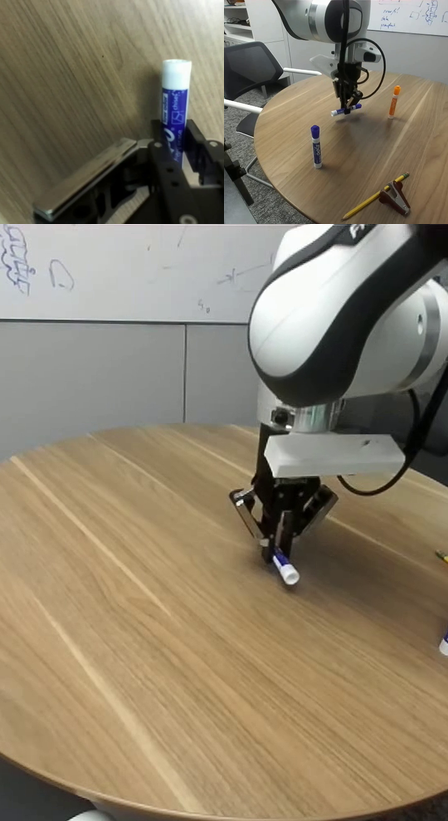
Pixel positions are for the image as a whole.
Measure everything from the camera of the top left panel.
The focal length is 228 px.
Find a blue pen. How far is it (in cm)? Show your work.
Location: (176, 106)
Opposite edges: (162, 109), (187, 111)
Size in the image = sqrt((187 - 162)^2 + (111 - 109)^2) = 25 px
True size: about 1.7 cm
Depth = focal length * true size / size in the image = 228 * 1.7 / 25 = 15.5 cm
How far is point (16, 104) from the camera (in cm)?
19.0
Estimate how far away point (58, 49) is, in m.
0.176
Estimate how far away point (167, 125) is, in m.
0.157
